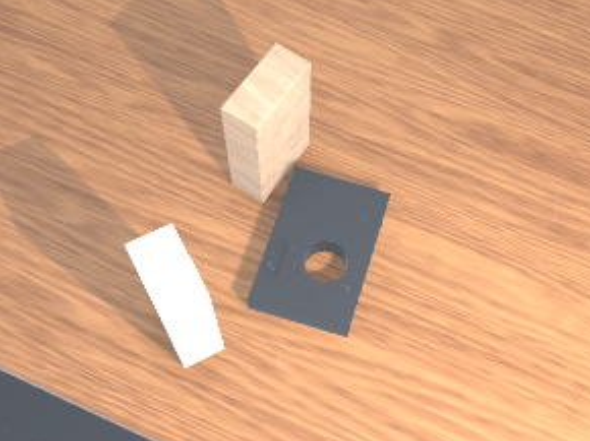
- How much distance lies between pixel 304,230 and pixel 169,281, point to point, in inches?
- around 7 inches
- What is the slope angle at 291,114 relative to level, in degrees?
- around 90 degrees
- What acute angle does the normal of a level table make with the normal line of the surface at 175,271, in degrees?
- around 0 degrees
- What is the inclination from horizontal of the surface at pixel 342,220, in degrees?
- around 0 degrees
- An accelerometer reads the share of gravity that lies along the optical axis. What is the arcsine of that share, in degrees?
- around 65 degrees
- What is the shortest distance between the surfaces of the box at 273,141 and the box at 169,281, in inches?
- around 4 inches
